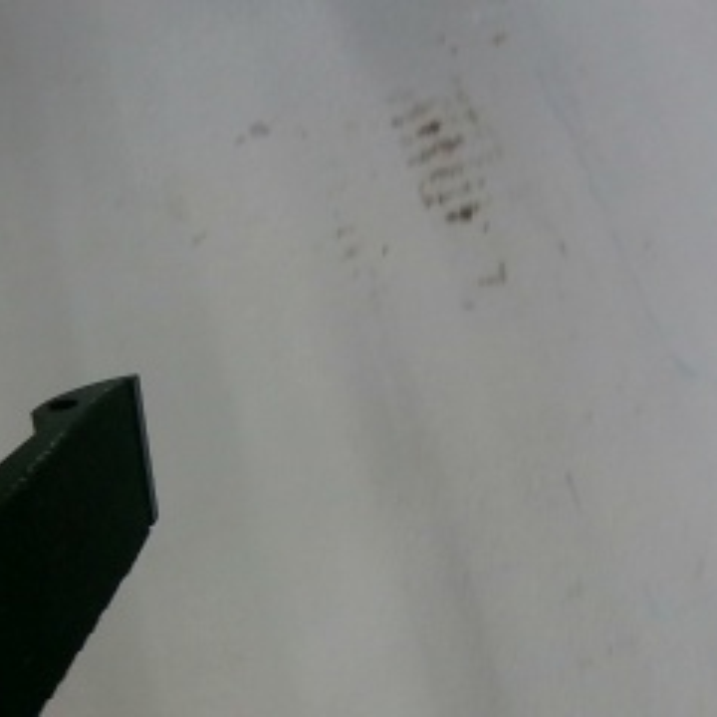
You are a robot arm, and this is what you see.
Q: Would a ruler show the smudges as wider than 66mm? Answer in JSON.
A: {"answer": false}
